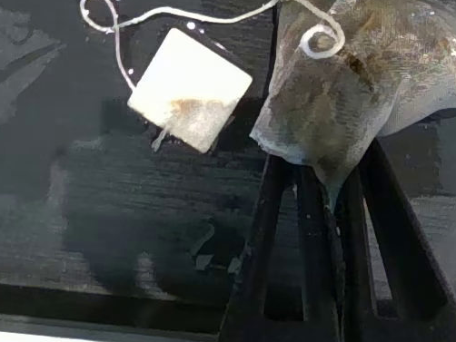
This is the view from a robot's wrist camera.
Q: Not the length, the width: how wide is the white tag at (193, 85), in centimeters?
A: 2.1 centimeters
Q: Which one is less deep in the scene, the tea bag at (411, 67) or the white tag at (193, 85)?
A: The tea bag
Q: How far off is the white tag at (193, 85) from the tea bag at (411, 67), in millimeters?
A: 53 millimeters
